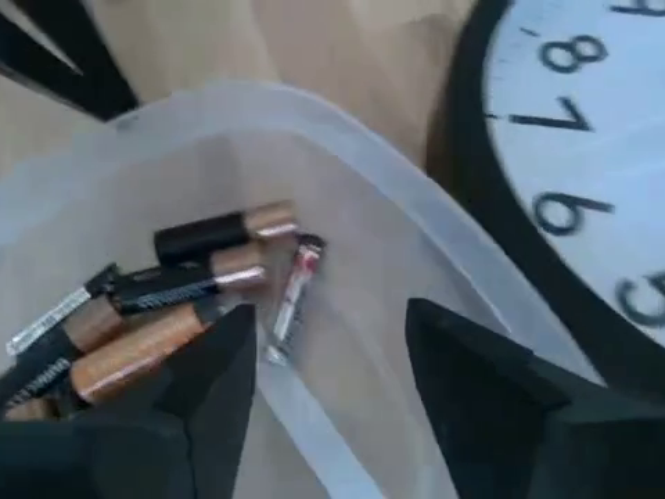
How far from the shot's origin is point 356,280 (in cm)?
15.5

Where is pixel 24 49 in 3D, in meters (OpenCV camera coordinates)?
(-0.085, -0.055, 0.117)

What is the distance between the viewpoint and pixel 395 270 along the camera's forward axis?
0.511 feet

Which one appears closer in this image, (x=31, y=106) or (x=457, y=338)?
(x=457, y=338)

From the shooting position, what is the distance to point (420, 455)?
0.438 feet

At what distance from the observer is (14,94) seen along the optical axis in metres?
0.209

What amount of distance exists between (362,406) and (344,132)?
108mm

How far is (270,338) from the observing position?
0.475ft

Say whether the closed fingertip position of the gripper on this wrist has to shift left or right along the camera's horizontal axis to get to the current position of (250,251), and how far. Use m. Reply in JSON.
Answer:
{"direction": "left", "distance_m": 0.028}

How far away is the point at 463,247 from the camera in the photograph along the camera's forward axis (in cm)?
15.4

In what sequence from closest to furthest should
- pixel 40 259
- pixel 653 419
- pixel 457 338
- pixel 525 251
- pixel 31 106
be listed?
pixel 653 419
pixel 457 338
pixel 525 251
pixel 40 259
pixel 31 106

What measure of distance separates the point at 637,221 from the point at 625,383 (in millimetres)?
51

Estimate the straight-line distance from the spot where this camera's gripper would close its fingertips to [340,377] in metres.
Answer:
0.040

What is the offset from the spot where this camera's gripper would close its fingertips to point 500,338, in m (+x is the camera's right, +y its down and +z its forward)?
(0.030, -0.002, -0.024)

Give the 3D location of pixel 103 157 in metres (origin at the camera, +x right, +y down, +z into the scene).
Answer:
(-0.099, -0.040, 0.186)

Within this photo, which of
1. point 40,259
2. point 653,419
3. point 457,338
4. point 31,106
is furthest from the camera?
point 31,106

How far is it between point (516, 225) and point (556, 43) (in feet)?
0.277

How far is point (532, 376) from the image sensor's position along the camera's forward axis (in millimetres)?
72

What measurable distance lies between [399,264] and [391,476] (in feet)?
0.215

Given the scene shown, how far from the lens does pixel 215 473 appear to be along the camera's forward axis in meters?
0.071

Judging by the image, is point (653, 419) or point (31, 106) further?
point (31, 106)

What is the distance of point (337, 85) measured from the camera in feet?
0.650

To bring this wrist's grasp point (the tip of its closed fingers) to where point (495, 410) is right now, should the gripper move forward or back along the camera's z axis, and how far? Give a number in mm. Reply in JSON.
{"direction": "back", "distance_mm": 38}

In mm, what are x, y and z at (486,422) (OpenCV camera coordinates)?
(24, 27, 74)

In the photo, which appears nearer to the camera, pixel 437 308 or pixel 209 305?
pixel 437 308

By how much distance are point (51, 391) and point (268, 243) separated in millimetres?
83

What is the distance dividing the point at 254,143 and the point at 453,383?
0.135 metres
